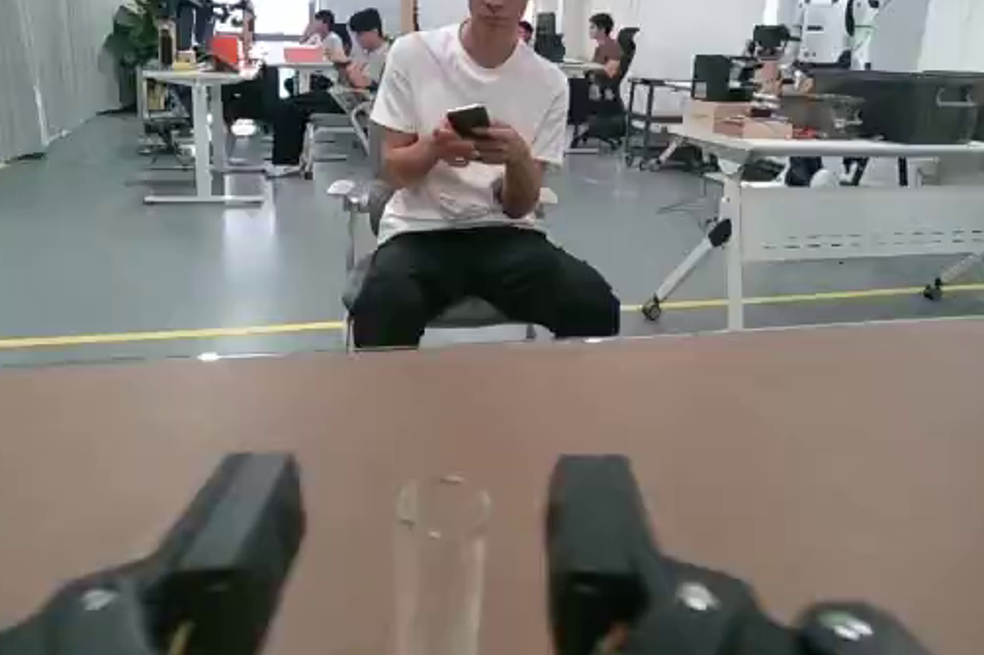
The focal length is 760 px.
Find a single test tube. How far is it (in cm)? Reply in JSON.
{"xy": [437, 567], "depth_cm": 14.1}
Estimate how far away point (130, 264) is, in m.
3.216
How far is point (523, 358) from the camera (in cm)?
64.9
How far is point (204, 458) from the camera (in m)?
0.476
